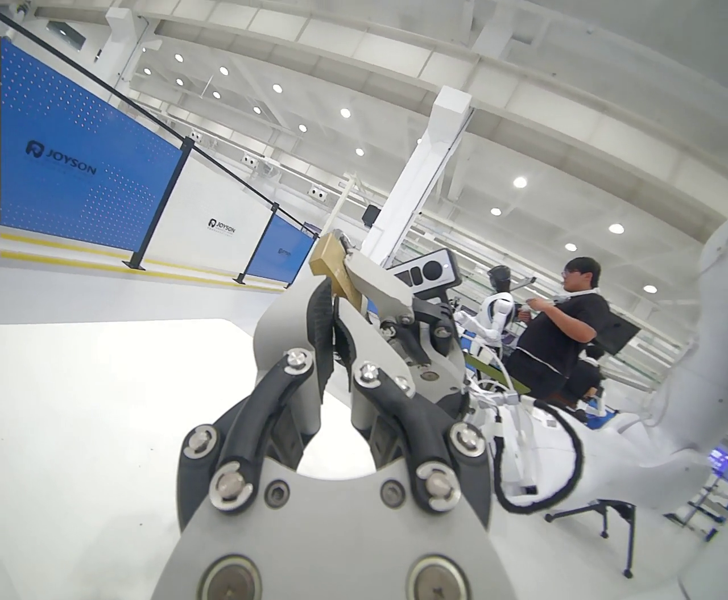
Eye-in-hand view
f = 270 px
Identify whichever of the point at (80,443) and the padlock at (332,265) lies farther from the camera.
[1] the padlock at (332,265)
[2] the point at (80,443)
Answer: [2] the point at (80,443)
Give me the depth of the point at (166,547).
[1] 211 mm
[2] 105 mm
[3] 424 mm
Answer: [1] 211 mm
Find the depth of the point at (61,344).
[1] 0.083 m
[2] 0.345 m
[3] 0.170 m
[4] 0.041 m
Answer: [2] 0.345 m
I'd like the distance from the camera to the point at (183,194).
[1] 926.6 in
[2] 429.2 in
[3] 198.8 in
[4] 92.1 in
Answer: [4] 92.1 in
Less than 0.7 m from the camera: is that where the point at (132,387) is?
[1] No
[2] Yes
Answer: [2] Yes
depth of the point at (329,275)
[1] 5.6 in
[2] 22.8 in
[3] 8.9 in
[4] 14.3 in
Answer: [1] 5.6 in
